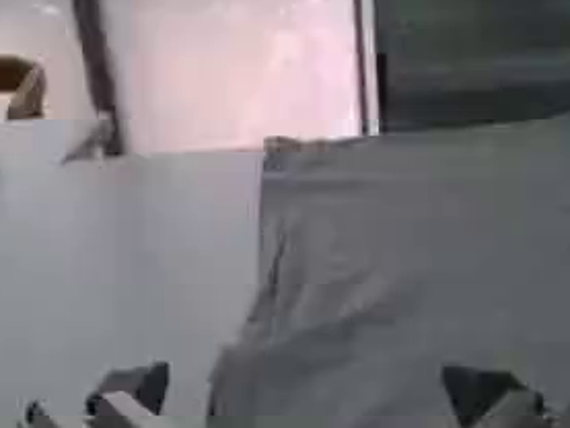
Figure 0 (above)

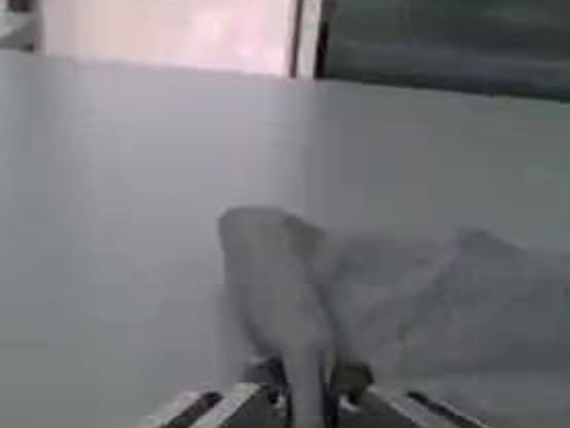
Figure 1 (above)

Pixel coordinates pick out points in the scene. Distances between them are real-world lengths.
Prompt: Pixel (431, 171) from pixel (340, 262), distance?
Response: 17 cm

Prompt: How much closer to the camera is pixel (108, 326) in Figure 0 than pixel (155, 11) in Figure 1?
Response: 131 cm

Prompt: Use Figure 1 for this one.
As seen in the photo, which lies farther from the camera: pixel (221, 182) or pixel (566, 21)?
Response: Pixel (566, 21)

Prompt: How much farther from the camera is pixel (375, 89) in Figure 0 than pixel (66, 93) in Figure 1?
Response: 55 cm

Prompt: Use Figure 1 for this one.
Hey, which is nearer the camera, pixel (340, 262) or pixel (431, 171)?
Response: Pixel (340, 262)

